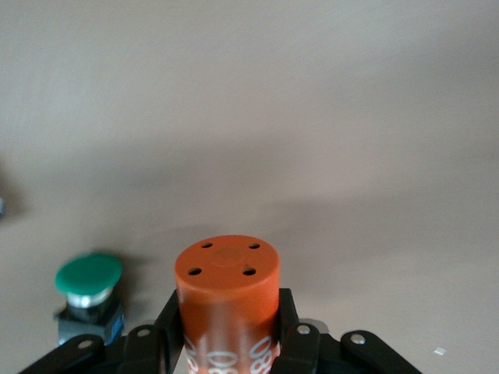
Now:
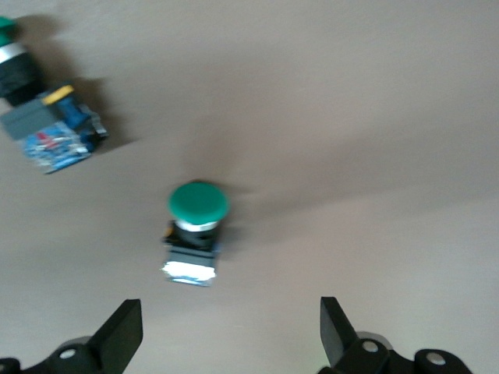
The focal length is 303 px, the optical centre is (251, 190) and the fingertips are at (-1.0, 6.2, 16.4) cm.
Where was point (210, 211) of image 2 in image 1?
[98, 283]
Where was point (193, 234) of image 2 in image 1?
[81, 309]
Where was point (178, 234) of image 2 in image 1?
[69, 311]
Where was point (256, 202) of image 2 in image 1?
[160, 272]
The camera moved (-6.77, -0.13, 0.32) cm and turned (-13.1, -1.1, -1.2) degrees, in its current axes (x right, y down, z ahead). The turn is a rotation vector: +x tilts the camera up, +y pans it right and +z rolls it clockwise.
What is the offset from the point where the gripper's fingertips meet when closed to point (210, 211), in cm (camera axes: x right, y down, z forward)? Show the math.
Match in image 1: (98, 283)
Lens distortion: small
Corrected for the turn = (98, 283) rotated by (13.1, 1.1, 1.2) degrees = (110, 208)
Disparity in x = 110 − 210 = -100 px
Pixels from centre = 110 − 251 = -141 px
Depth = (focal length × move right − pixels from centre × move ahead) / disparity = (303 × (-6.77) − (-141) × 0.32) / (-100) = (-2051.31 − (-45.12)) / (-100) = -2006.19 / (-100) = 20.1 cm
Right of the camera = (x − centre x) × depth / focal length = (210 − 251) × 20.1 / 303 = -2.7 cm
Down from the camera = (y − centre y) × depth / focal length = (211 − 190) × 20.1 / 303 = 1.4 cm
Offset = (right, down, depth) − fingertips = (-2.7, 1.4, 20.1) − (-1.0, 6.2, 16.4) = (-1.7, -4.8, 3.7) cm
Between the fingers? no
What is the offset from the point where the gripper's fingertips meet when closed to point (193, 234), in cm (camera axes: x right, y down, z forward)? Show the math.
Match in image 1: (81, 309)
Lens distortion: small
Corrected for the turn = (81, 309) rotated by (13.1, 1.1, 1.2) degrees = (97, 230)
Disparity in x = 97 − 193 = -96 px
Pixels from centre = 97 − 251 = -154 px
Depth = (focal length × move right − pixels from centre × move ahead) / disparity = (303 × (-6.77) − (-154) × 0.32) / (-96) = (-2051.31 − (-49.28)) / (-96) = -2002.03 / (-96) = 20.9 cm
Right of the camera = (x − centre x) × depth / focal length = (193 − 251) × 20.9 / 303 = -4.0 cm
Down from the camera = (y − centre y) × depth / focal length = (234 − 190) × 20.9 / 303 = 3.0 cm
Offset = (right, down, depth) − fingertips = (-4.0, 3.0, 20.9) − (-1.0, 6.2, 16.4) = (-3.0, -3.2, 4.5) cm
Between the fingers? no
